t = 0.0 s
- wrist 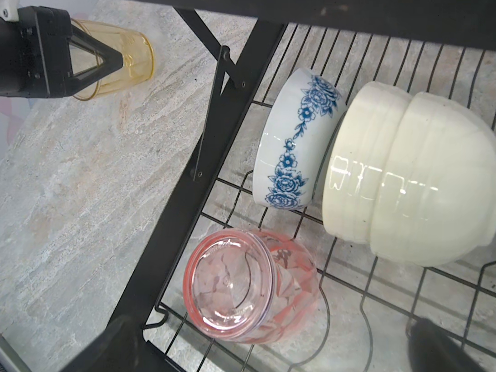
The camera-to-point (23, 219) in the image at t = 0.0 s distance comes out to 18in.
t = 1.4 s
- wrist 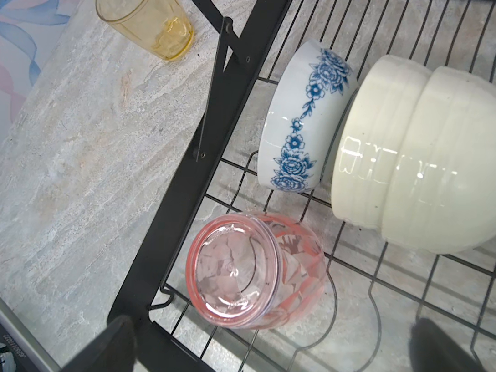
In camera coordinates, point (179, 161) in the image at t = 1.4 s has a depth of 14in.
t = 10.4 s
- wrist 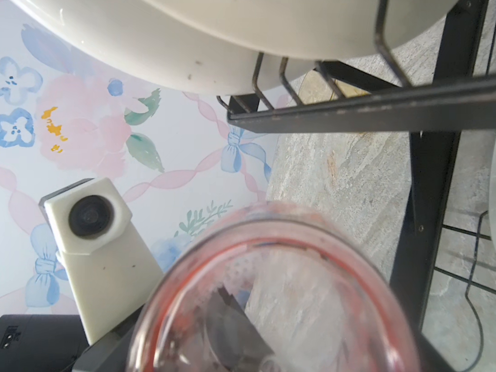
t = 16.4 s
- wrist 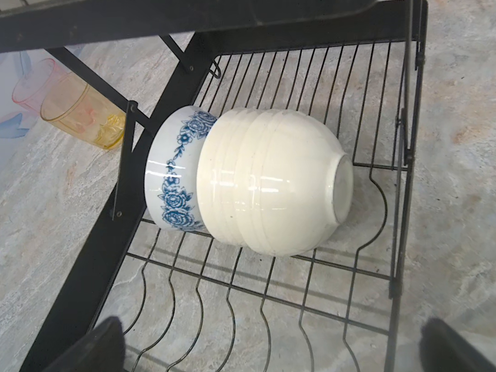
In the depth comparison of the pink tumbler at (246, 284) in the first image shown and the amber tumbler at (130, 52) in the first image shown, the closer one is the pink tumbler.
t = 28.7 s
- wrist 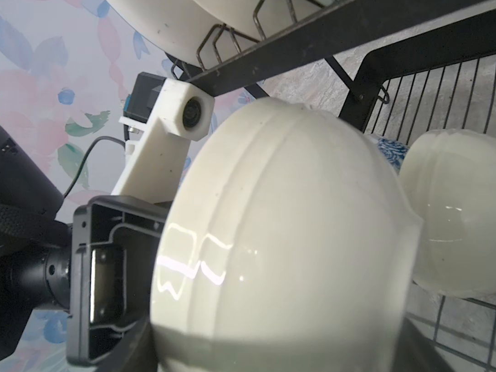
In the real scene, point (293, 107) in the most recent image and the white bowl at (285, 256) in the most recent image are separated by 2in, point to point.
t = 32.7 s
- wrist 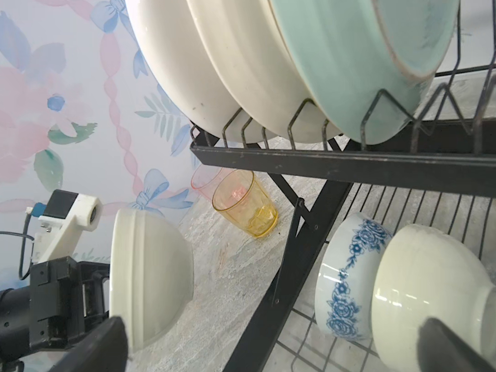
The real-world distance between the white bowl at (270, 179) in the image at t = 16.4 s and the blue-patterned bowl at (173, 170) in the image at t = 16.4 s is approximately 3in.
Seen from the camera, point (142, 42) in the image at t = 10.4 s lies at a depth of 4in.
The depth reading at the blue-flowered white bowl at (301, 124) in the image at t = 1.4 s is 7in.
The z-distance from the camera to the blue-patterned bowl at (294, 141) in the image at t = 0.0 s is 8in.
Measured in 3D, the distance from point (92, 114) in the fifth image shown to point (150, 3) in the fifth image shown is 21in.
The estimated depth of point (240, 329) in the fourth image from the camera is 12in.
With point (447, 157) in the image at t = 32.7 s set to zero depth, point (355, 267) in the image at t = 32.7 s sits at 6in.
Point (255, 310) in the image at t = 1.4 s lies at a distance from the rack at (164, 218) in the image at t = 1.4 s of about 5in.
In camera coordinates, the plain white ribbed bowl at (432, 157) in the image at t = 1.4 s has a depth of 6in.
